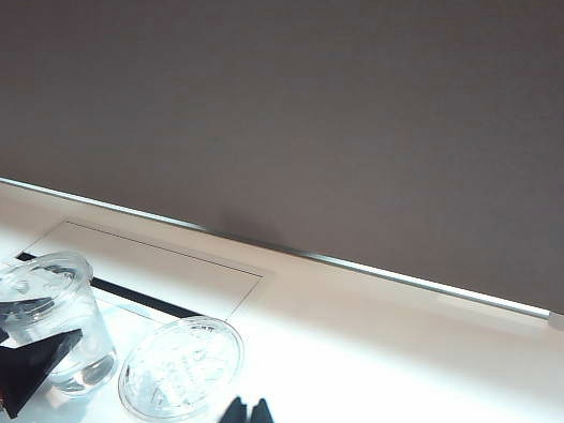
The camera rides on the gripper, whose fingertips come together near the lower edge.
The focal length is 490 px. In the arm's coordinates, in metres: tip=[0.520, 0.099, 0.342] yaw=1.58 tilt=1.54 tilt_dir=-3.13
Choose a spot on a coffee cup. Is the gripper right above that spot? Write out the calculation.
Coffee cup: pixel (50, 306)
Spot straight below the gripper: below the picture
Error right in the picture ≈ -0.244 m
Error up in the picture ≈ 0.265 m
Picture right, in the arm's axes = (cos(yaw), sin(yaw)) = (cos(1.58), sin(1.58)) = (-0.009, 1.000)
Picture up, in the arm's axes = (-sin(yaw), cos(yaw)) = (-1.000, -0.009)
Move = error right · picture right + error up · picture up = -0.244 · (-0.009, 1.000) + 0.265 · (-1.000, -0.009) = (-0.263, -0.246) m
Target = tip + move = (0.520, 0.099) + (-0.263, -0.246) = (0.257, -0.147) m
Length of the move = √((-0.263)² + (-0.246)²) = 0.360 m
Lined up (within 0.02 m)? 0.360 ≥ 0.02, so no
